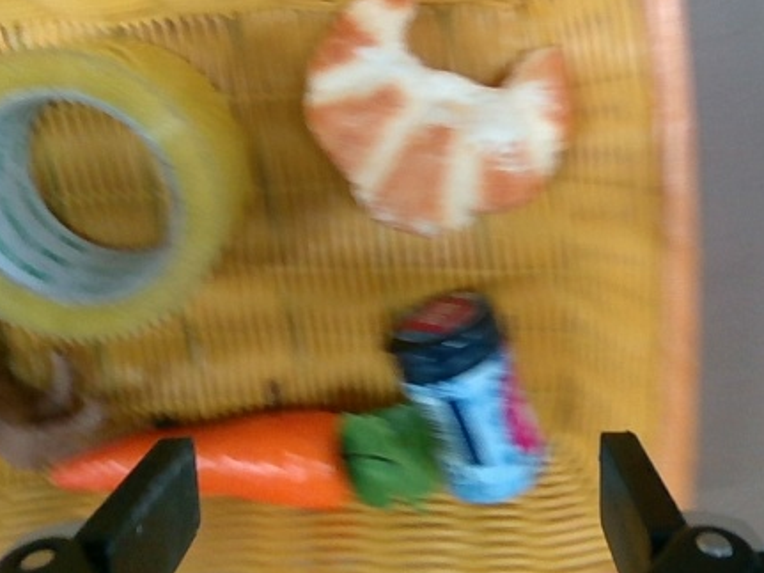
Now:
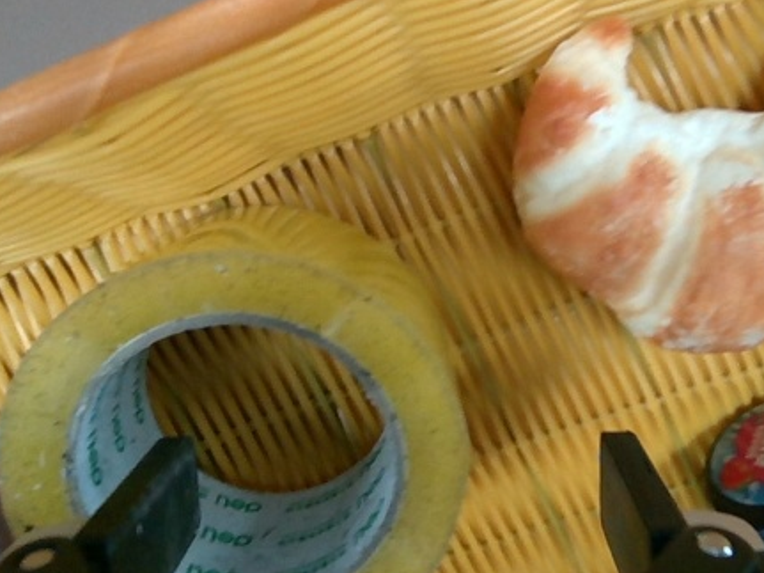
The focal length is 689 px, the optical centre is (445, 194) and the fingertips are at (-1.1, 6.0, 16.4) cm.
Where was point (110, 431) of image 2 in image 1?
out of view
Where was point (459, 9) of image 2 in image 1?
out of view
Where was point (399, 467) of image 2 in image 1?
[177, 237]
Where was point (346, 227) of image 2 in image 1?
[197, 75]
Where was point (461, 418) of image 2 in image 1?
[225, 216]
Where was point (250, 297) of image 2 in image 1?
[103, 90]
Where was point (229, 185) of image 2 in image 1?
[124, 19]
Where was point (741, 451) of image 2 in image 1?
[423, 314]
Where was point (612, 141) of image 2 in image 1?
[369, 69]
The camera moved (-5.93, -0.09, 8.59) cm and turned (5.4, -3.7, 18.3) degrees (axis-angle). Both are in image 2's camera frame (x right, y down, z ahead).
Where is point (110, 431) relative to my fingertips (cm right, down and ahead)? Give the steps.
Match in image 1: out of view, so can't triangulate
Depth: about 18.3 cm
Right of the camera = (x - centre x) * depth / focal length = (110 - 445) * 18.3 / 689 = -8.9 cm
Down from the camera = (y - centre y) * depth / focal length = (431 - 194) * 18.3 / 689 = 6.3 cm
Offset = (right, down, depth) - fingertips = (-8.9, 6.3, 18.3) - (-1.1, 6.0, 16.4) = (-7.8, 0.3, 1.9) cm
Is that point where the fingertips would close? no
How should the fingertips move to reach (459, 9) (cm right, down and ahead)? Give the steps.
Match in image 1: out of view, so can't triangulate
Depth: about 15.0 cm
Right of the camera = (x - centre x) * depth / focal length = (459 - 445) * 15.0 / 689 = 0.3 cm
Down from the camera = (y - centre y) * depth / focal length = (9 - 194) * 15.0 / 689 = -4.0 cm
Offset = (right, down, depth) - fingertips = (0.3, -4.0, 15.0) - (-1.1, 6.0, 16.4) = (1.4, -10.0, -1.4) cm
Is that point where the fingertips would close? no
